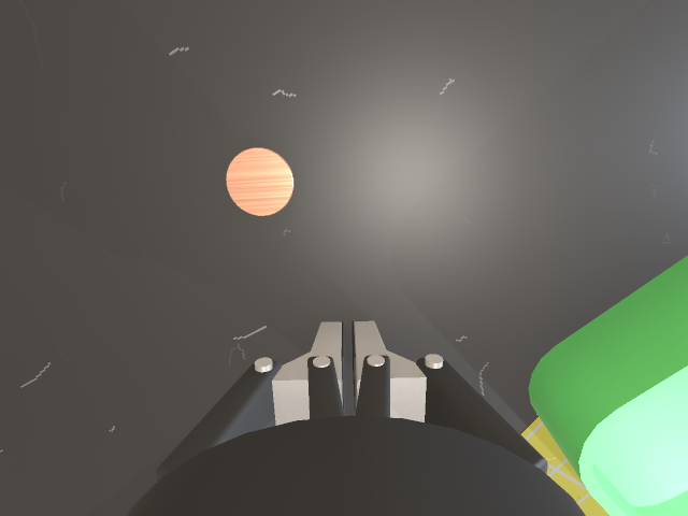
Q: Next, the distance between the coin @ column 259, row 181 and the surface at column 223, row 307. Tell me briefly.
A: Around 45 mm.
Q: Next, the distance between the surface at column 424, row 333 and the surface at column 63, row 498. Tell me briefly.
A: Around 161 mm.
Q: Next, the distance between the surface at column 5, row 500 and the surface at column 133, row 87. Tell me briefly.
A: Around 175 mm.
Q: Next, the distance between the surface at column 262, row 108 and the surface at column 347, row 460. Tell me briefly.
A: Around 97 mm.
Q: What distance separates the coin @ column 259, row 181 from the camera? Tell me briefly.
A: Maybe 112 mm.
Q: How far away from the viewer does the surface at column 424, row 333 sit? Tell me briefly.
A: Depth: 129 mm.
